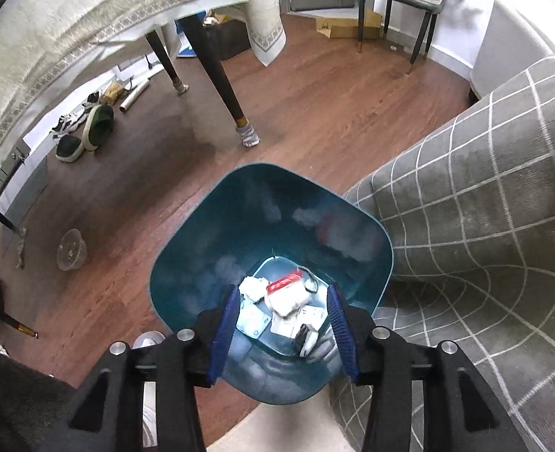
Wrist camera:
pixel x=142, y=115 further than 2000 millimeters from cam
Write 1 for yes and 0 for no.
0
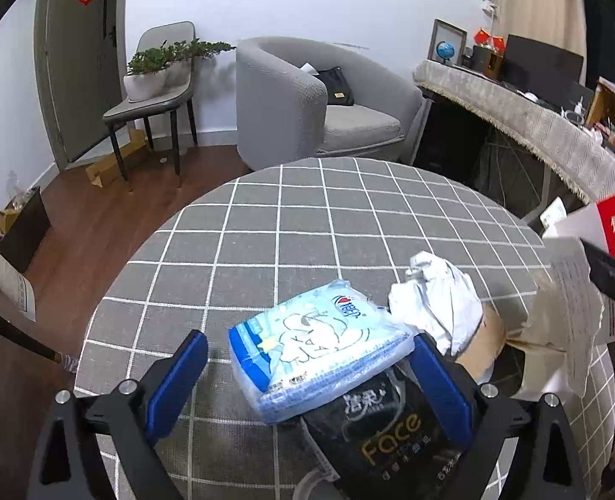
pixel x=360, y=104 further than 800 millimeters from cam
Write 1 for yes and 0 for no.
1
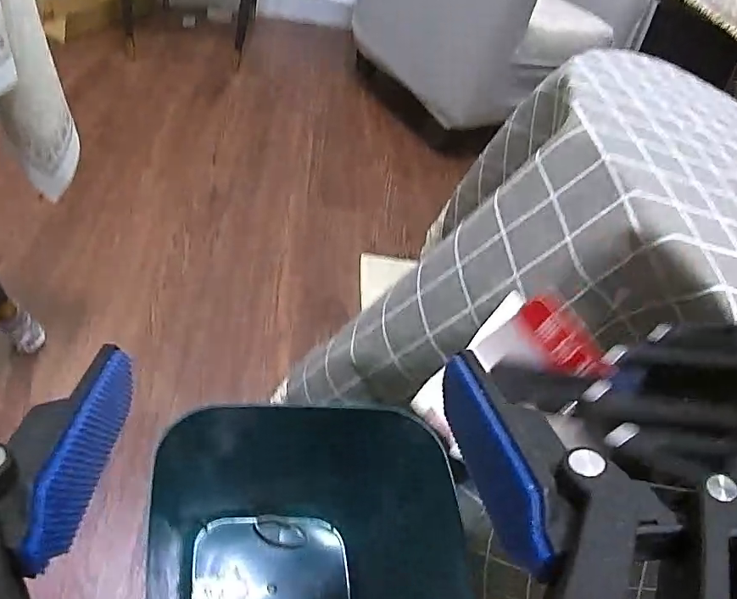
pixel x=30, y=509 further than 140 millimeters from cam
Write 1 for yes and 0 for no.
0
